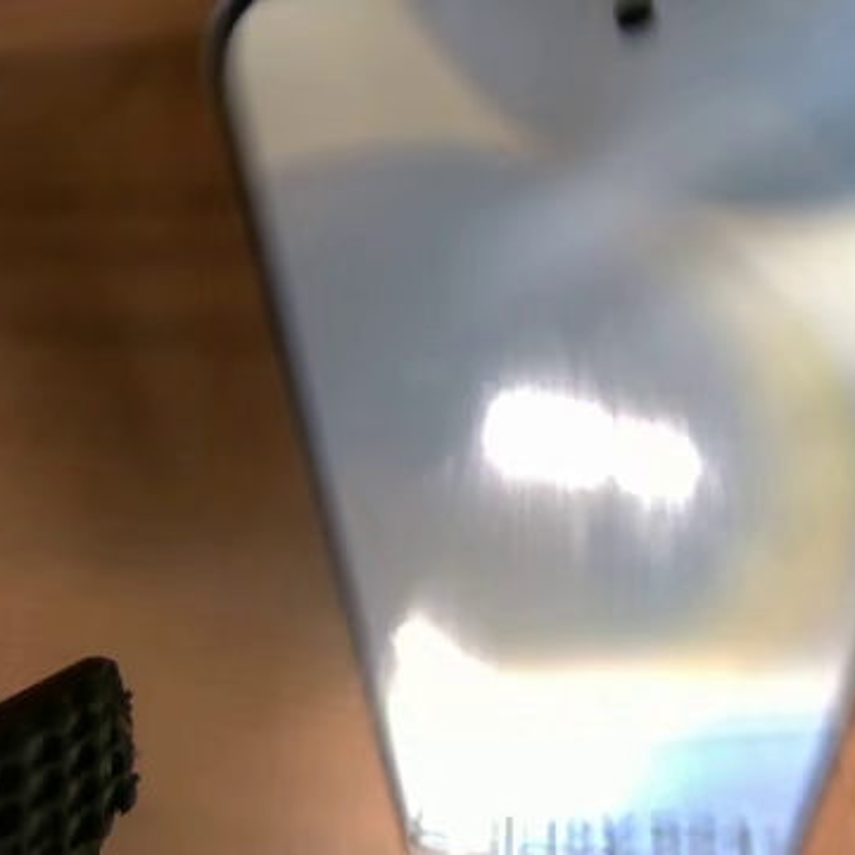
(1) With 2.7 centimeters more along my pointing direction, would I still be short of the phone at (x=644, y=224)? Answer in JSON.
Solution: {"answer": false}
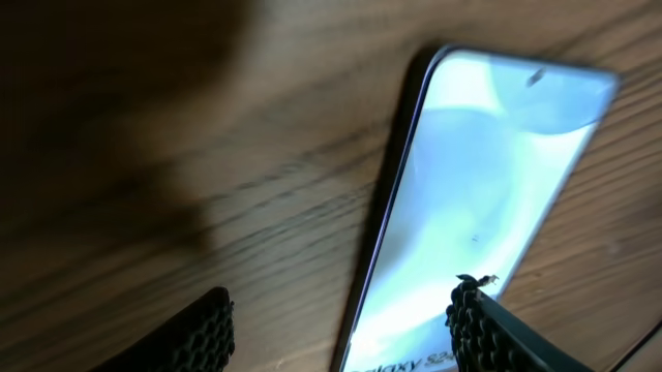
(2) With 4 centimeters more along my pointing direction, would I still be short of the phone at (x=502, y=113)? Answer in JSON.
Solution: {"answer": false}
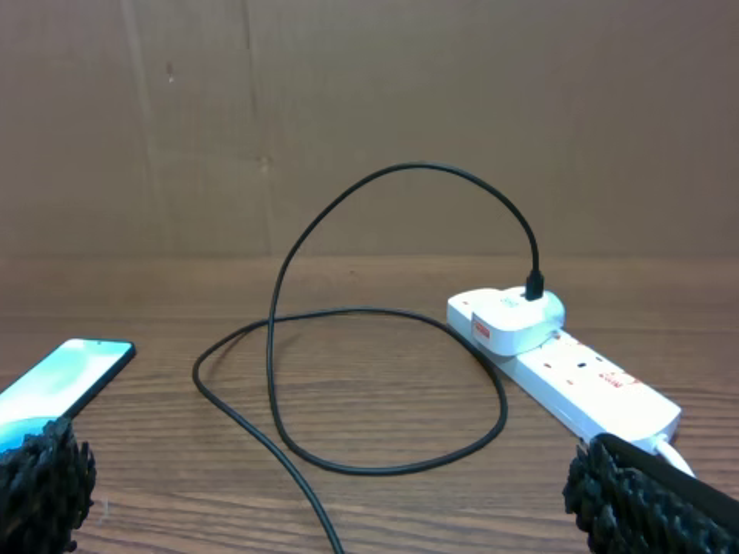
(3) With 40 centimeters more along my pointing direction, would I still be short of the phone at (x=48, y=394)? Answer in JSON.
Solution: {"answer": false}
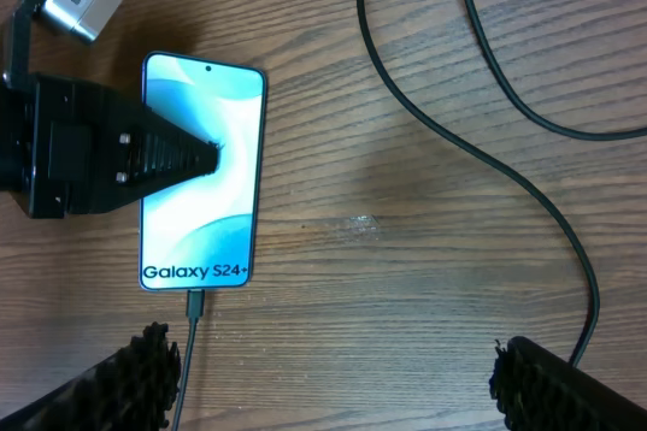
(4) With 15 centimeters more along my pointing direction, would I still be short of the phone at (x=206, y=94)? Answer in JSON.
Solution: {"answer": true}
